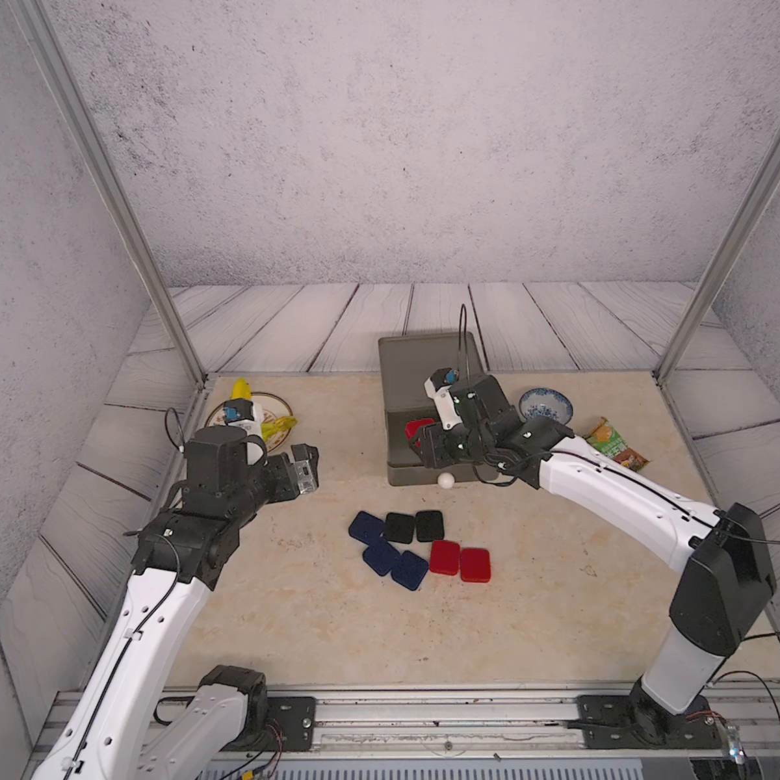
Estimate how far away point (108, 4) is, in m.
0.72
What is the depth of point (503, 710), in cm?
76.2
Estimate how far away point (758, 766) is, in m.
0.71
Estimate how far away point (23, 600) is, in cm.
69.7
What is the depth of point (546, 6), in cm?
72.1
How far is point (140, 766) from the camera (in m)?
0.48
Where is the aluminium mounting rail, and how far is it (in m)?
(765, 724), 0.758 m
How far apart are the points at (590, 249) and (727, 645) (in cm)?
79.1
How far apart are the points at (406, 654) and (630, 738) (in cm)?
35.3
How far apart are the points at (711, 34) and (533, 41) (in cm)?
27.0
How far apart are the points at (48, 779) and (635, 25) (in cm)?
112.1
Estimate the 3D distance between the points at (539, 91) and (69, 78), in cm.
74.9
